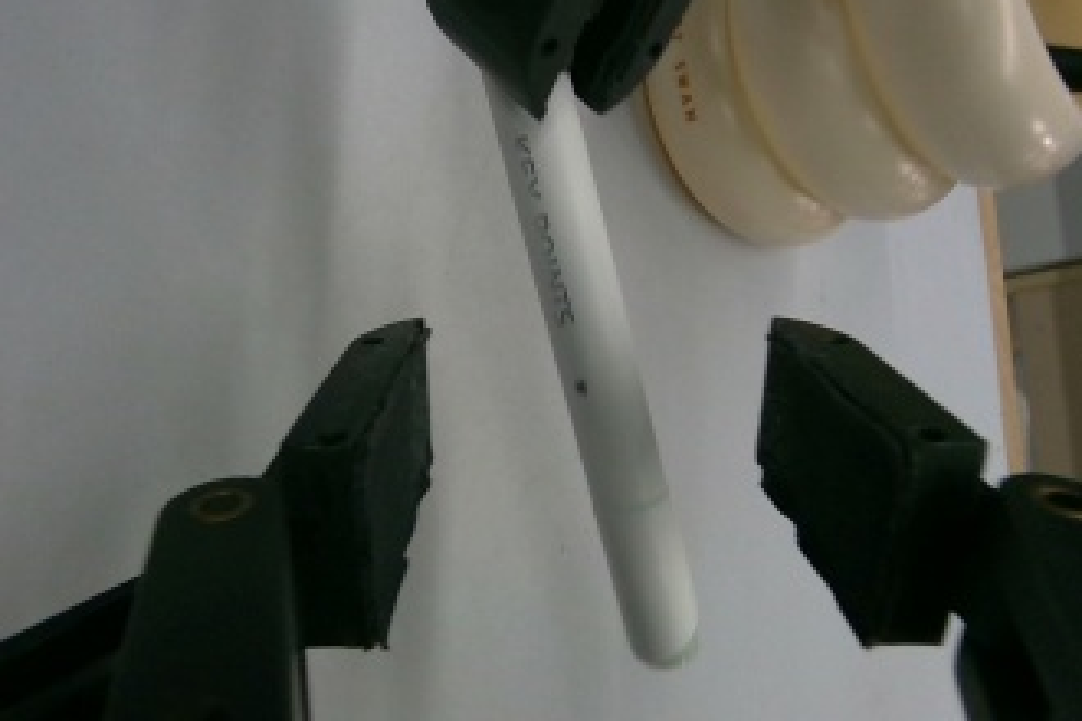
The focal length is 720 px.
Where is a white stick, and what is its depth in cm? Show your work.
Location: (539, 142)
Endpoints: (560, 375), (634, 357)
Span in pixels = sqrt((634 - 560)^2 + (375 - 357)^2) = 76 px
Real span ≈ 1.2 cm
Distance from the camera = focal length * real span / span in pixels = 720 * 1.2 / 76 = 11.4 cm
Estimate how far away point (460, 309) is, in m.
0.169
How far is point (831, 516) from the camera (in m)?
0.080
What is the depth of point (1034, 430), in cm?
127.5
